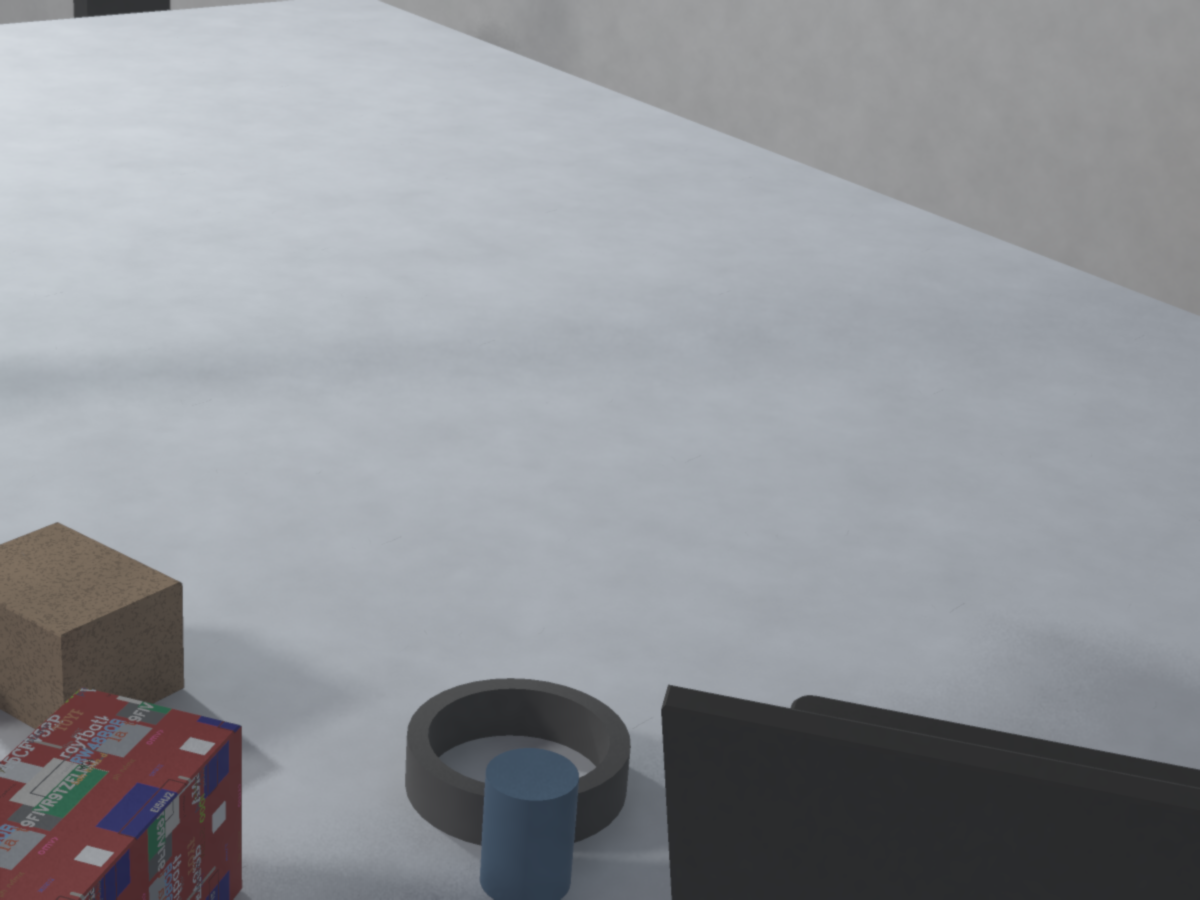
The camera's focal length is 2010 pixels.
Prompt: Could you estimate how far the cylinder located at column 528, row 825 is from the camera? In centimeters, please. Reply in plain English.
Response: Its depth is about 75.6 cm.

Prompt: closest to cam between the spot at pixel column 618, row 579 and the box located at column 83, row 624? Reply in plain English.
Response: The box located at column 83, row 624 is closest.

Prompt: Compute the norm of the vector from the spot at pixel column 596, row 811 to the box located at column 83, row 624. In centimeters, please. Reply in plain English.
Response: Approximately 22.7 cm.

